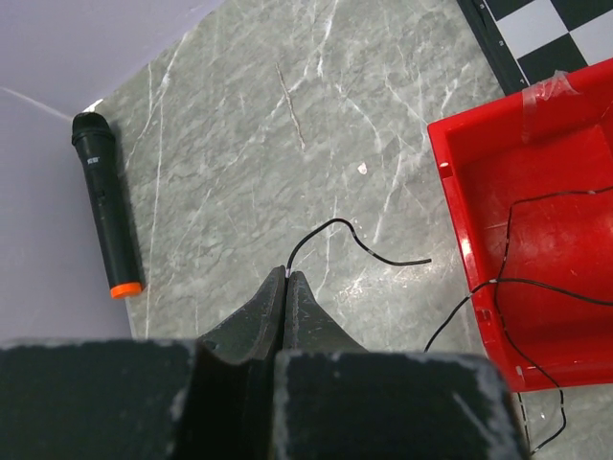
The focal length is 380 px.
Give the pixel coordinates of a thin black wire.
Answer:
[336, 219]

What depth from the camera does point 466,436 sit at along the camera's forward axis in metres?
0.03

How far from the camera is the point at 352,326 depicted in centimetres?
33.0

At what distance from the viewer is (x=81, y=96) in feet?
1.73

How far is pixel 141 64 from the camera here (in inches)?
19.42

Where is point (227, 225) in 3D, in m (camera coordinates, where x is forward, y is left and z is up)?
(0.403, 0.083, 0.007)

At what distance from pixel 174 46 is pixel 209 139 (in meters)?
0.15

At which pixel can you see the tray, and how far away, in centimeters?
[450, 192], 23.2 centimeters

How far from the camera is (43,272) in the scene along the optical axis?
0.43m

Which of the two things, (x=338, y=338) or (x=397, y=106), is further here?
(x=397, y=106)

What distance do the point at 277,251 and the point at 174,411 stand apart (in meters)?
0.34

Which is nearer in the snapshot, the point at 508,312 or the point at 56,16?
the point at 508,312

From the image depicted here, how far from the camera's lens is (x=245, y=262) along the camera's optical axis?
0.39 m

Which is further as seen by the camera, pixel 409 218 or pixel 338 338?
pixel 409 218

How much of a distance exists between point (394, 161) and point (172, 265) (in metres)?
0.27

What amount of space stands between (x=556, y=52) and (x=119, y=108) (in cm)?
49.8

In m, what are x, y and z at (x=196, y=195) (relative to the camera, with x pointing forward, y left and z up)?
(0.427, 0.123, 0.043)

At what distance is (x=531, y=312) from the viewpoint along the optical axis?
270 millimetres

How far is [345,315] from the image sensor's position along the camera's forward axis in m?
0.33
